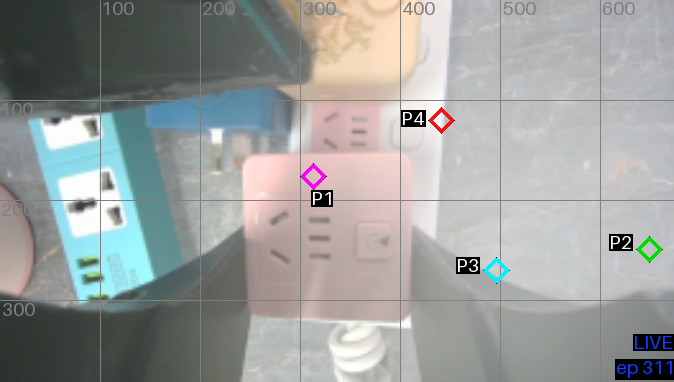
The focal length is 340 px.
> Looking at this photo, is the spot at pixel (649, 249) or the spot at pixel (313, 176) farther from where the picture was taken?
spot at pixel (649, 249)
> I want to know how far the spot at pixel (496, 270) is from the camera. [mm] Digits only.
206
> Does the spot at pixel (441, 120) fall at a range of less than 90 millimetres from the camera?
No
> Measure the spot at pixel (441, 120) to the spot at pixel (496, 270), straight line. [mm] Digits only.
100
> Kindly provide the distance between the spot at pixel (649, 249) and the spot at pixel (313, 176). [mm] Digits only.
211
